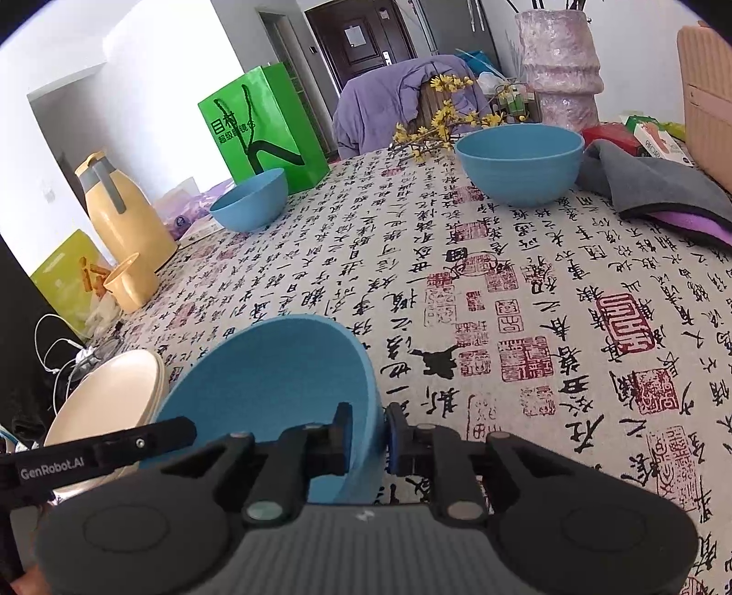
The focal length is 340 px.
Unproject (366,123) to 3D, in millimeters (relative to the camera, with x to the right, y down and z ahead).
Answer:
(-2, -718, 1026)

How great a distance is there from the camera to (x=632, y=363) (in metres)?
0.164

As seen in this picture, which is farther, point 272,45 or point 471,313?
point 272,45

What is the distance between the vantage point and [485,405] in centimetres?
18.8

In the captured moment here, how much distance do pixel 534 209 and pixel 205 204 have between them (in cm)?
67.9

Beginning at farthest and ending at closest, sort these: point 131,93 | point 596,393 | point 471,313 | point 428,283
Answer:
point 131,93
point 428,283
point 471,313
point 596,393

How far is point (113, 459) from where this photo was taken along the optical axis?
0.118 meters

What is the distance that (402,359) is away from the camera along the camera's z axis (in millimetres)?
235

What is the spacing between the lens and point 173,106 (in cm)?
217.3

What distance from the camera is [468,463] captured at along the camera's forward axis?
0.073m

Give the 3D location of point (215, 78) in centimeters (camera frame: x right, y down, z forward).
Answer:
(-123.5, -206.0, 200.4)

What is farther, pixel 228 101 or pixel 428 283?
pixel 228 101

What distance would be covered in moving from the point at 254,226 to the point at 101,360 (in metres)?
0.334

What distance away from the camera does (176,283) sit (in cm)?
51.1

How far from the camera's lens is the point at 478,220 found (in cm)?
32.8

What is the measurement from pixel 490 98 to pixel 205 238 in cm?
167.1

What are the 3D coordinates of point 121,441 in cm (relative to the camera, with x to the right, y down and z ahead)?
(-11.9, 5.4, 12.8)

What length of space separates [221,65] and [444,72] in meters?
2.201

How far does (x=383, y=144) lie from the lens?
1048mm

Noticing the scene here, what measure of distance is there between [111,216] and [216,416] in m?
0.609

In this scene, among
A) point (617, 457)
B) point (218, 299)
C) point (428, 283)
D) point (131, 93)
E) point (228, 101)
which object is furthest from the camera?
point (131, 93)

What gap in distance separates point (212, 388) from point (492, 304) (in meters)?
0.200

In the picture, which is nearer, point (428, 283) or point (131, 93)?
point (428, 283)
